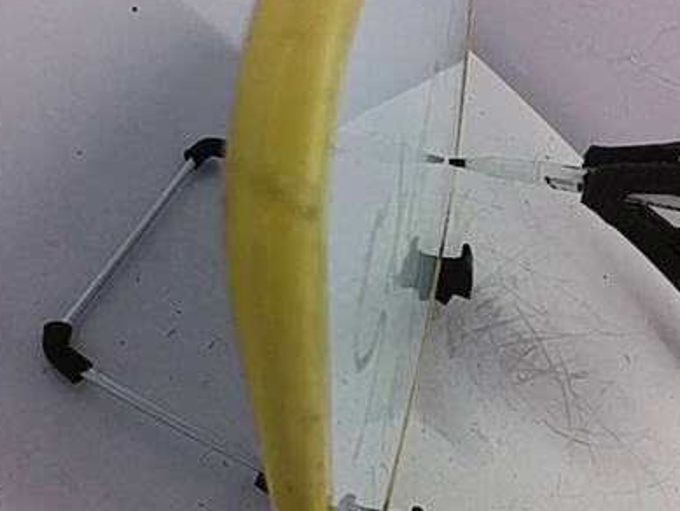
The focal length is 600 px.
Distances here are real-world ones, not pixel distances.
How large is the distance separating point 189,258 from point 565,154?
445mm

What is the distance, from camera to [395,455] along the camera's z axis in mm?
265

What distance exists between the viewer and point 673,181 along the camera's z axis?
20.2 cm

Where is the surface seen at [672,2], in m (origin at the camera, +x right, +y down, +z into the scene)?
(0.343, -0.257, 0.509)

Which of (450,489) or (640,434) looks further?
(640,434)

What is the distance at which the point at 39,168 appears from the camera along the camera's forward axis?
259 mm

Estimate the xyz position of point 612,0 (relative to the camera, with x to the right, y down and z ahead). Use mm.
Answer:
(288, -265, 543)

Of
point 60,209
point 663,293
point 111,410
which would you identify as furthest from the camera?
point 663,293

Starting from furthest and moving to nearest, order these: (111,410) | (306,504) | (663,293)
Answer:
(663,293), (111,410), (306,504)

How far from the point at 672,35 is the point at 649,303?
27.8cm

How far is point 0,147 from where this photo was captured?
0.254 meters

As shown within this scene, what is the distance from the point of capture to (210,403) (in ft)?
0.777

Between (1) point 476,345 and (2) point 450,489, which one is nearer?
(2) point 450,489

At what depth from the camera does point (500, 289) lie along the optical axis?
15.14 inches

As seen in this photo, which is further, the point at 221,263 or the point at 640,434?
the point at 640,434

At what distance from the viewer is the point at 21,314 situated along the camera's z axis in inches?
8.48

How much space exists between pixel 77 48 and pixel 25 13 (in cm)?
4.7

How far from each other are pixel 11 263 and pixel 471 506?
0.240 m

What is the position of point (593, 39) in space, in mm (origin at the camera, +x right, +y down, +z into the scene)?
(273, -230, 571)

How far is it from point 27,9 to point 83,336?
23.0cm

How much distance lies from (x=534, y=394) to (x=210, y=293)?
0.660ft

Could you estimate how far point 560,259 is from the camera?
449mm

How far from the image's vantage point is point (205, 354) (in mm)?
249
